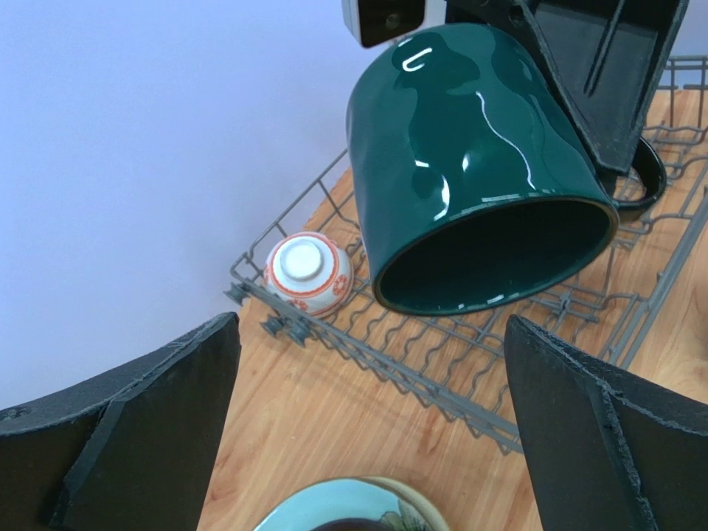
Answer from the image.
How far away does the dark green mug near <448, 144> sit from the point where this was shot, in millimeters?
Roughly 156mm
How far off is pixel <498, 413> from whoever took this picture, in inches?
Roughly 16.6in
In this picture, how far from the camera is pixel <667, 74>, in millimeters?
Roughly 566mm
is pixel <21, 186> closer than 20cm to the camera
No
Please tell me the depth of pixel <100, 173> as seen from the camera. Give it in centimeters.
Roughly 51.3cm
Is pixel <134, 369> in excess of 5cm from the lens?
Yes
